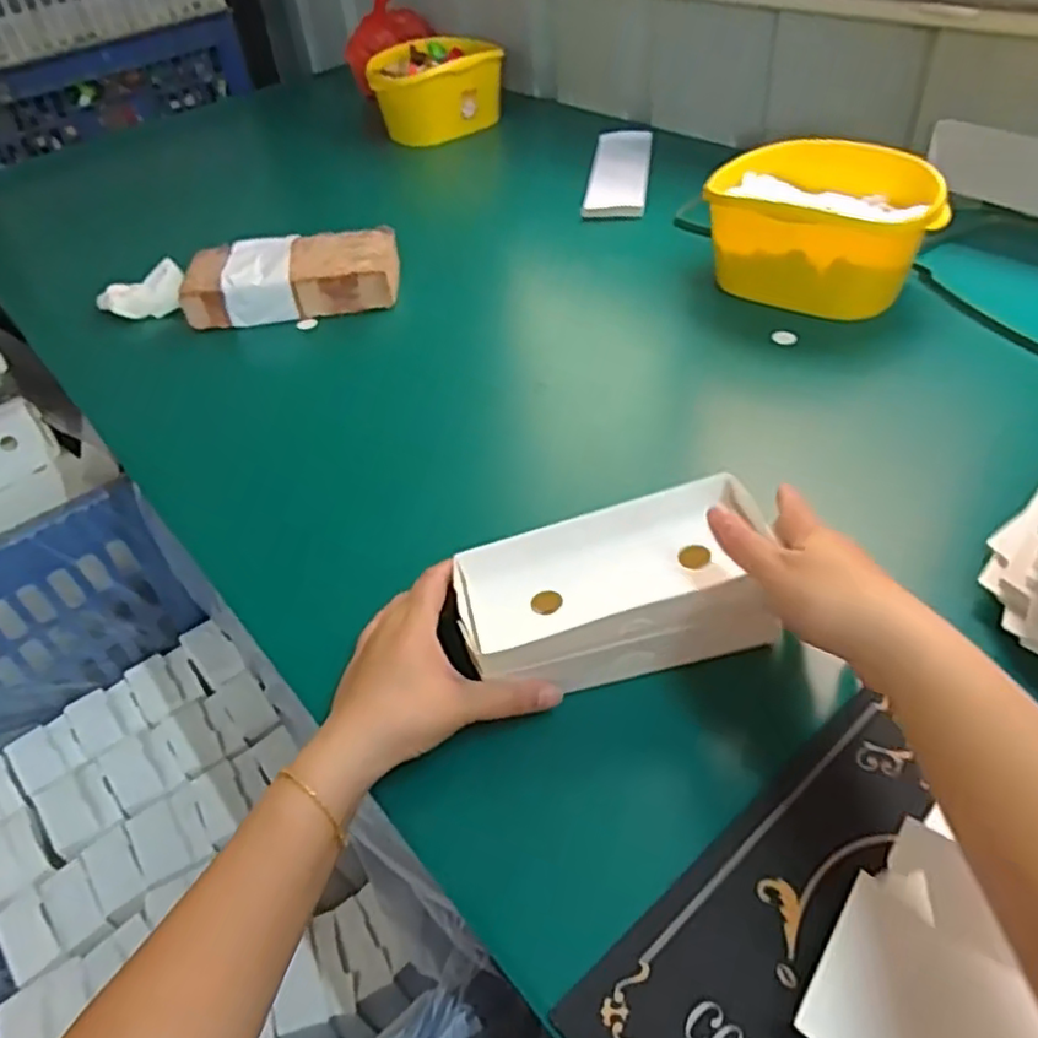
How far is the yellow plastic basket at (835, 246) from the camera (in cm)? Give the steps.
Edges: (709, 220), (951, 220)
Actual size ≈ 24.2 cm
Apparent size = 951 - 709 = 242 px
Focal length ≈ 780 px
Distance from the camera = focal length · actual size / apparent size = 780 · 24.2 / 242 = 78.0 cm
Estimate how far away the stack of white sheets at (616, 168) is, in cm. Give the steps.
Edges: (623, 130), (611, 218)
Actual size ≈ 12.3 cm
Apparent size = √((623 - 611)² + (218 - 130)²) = 89 px
Distance from the camera = focal length · actual size / apparent size = 780 · 12.3 / 89 = 107.8 cm
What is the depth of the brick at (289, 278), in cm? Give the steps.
Edges: (179, 289), (400, 269)
Actual size ≈ 24.8 cm
Apparent size = √((400 - 179)² + (289 - 269)²) = 222 px
Distance from the camera = focal length · actual size / apparent size = 780 · 24.8 / 222 = 87.1 cm
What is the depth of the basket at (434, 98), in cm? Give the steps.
Edges: (368, 86), (501, 86)
Actual size ≈ 21.2 cm
Apparent size = 501 - 368 = 133 px
Distance from the camera = focal length · actual size / apparent size = 780 · 21.2 / 133 = 124.3 cm
